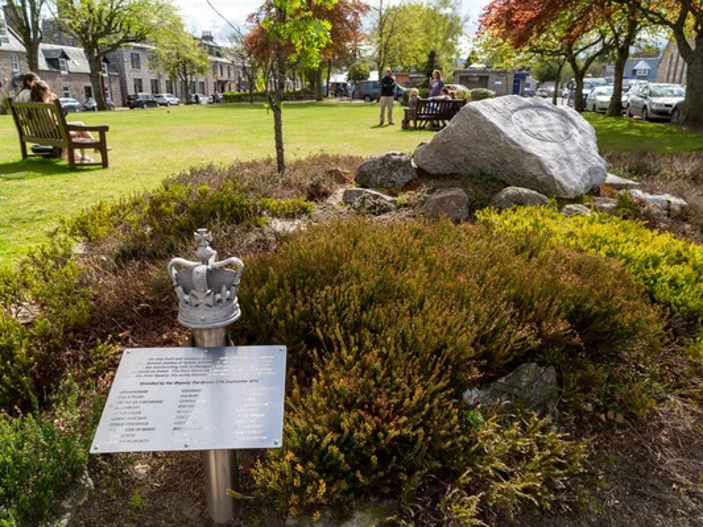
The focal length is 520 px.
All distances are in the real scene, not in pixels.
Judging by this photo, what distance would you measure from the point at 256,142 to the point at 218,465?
482 inches

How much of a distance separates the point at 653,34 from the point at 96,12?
37.4 m

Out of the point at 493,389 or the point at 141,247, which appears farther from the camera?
the point at 141,247

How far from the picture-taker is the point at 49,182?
8069 millimetres

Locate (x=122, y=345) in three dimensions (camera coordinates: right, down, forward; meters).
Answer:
(-1.49, 0.53, 3.35)

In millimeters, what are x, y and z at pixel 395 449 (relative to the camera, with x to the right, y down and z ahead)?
(205, 878, 2425)

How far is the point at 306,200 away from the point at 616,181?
184 inches

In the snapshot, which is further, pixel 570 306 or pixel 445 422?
pixel 570 306

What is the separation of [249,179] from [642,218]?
4660 mm

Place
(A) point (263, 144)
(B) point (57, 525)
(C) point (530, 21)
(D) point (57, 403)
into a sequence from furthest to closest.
(C) point (530, 21) > (A) point (263, 144) > (D) point (57, 403) > (B) point (57, 525)

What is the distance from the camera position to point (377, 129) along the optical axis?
17119mm

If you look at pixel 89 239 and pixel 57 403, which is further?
pixel 89 239

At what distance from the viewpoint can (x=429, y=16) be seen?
5994 cm

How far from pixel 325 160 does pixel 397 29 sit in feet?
150

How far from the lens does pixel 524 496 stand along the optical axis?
2232 millimetres

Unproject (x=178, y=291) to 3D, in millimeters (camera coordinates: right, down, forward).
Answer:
(-741, 121, 2216)

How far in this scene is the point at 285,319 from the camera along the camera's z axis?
2.98m

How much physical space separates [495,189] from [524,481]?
477 centimetres

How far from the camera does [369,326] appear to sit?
2867 mm

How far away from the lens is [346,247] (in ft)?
11.7

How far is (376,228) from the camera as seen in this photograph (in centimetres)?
427

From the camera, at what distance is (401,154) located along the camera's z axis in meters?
7.20

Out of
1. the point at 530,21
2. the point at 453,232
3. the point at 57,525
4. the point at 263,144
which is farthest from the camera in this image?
the point at 530,21
